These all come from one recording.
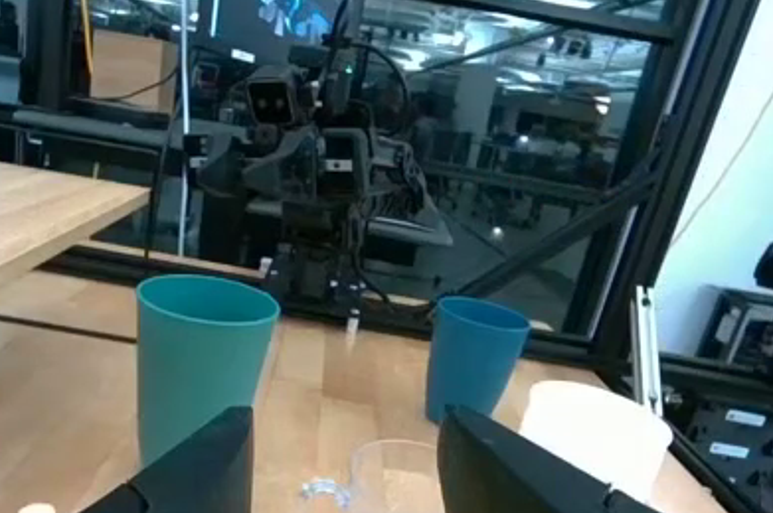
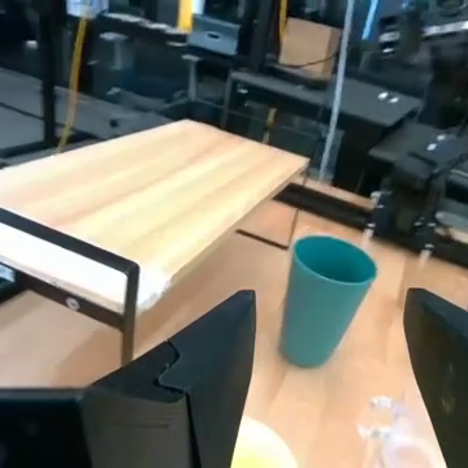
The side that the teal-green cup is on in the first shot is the left.
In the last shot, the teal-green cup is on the right.
